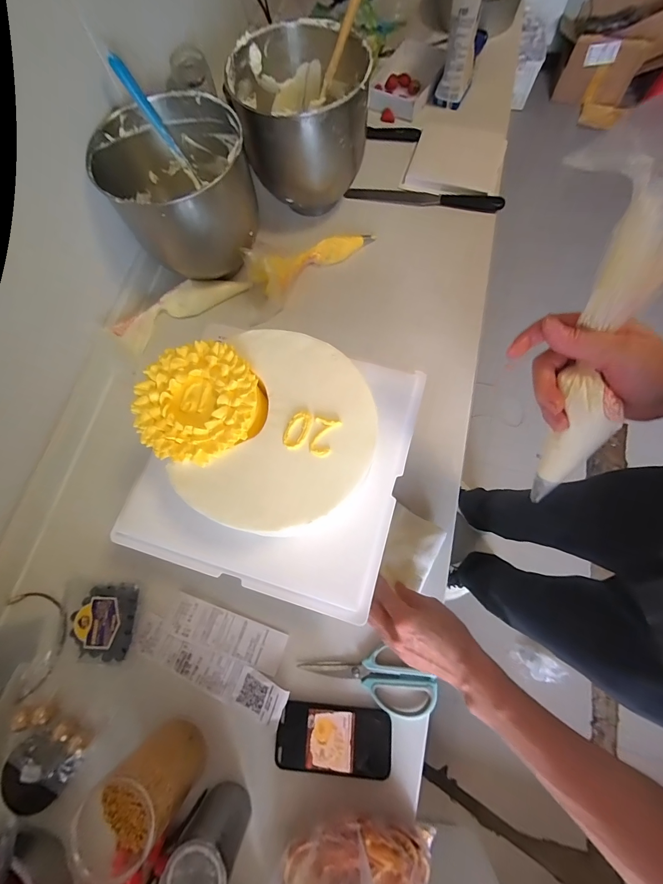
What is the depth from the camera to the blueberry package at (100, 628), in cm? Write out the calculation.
Opposite edges: (104, 584), (104, 662)
Actual size parallel to the image plane ≈ 11.1 cm
Size in the image = 662 - 584 = 78 px
Focal length ≈ 350 px
Distance from the camera = focal length × actual size / size in the image = 350 × 11.1 / 78 = 49.8 cm
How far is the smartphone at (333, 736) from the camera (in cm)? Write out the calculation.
Opposite edges: (276, 734), (391, 745)
Actual size parallel to the image plane ≈ 15.0 cm
Size in the image = √((391 - 276)² + (745 - 734)²) = 116 px
Distance from the camera = focal length × actual size / size in the image = 350 × 15.0 / 116 = 45.3 cm
